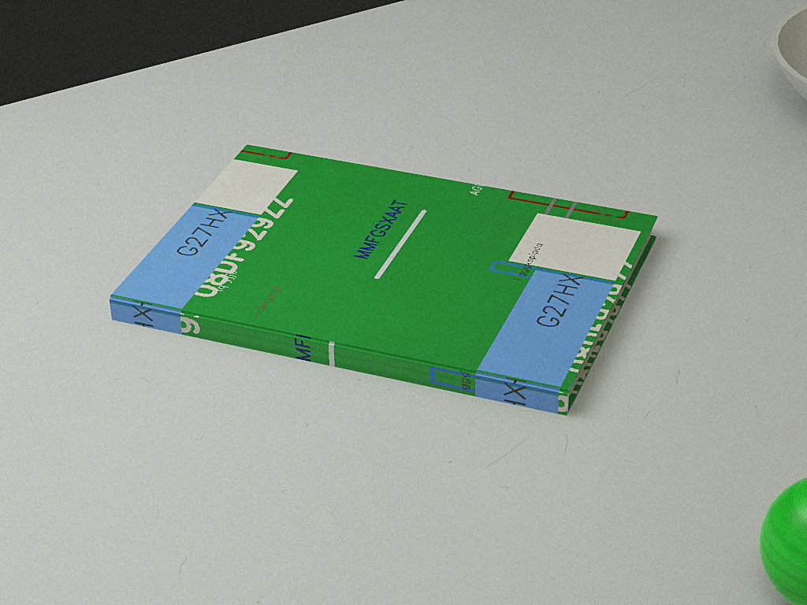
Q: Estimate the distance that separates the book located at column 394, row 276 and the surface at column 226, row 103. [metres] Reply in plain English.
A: Estimated: 0.177 meters.
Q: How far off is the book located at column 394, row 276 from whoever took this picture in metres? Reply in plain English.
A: Somewhere near 0.704 meters.
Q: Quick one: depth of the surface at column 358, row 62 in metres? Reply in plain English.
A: About 0.873 meters.
